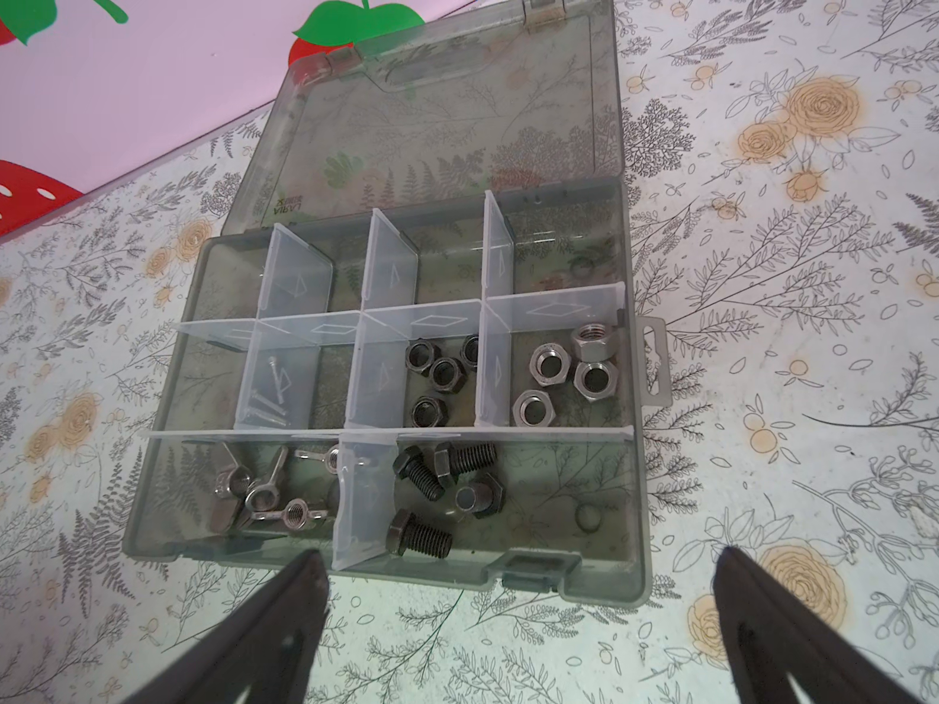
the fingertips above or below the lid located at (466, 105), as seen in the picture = below
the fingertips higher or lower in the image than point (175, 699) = higher
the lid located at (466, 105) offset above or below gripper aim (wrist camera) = 4 inches up
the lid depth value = 13 inches
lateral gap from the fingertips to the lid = 2 inches left
